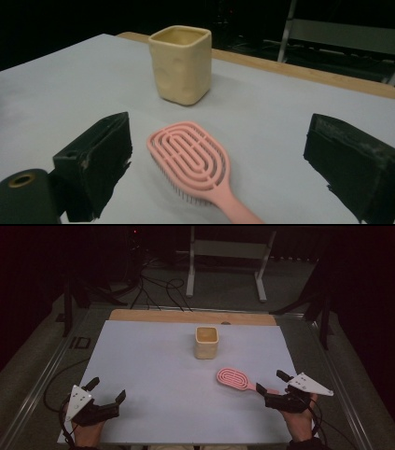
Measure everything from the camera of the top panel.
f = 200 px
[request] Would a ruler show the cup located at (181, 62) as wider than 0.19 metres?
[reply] no
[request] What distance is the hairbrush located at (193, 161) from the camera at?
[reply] 0.227 metres
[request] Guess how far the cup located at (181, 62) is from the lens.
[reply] 0.297 metres
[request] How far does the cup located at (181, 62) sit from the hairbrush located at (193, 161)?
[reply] 0.146 metres
